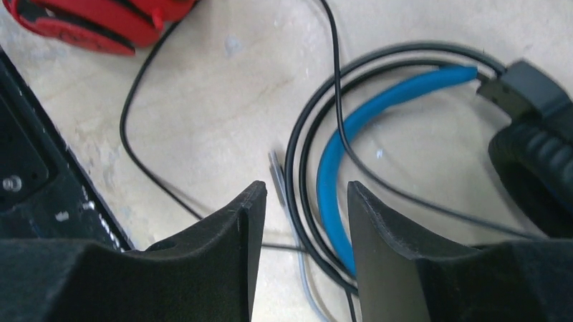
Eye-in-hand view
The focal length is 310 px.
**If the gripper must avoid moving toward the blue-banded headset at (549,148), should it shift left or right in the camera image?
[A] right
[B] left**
[B]

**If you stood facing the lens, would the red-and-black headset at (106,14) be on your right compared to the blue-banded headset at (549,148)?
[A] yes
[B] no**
[A]

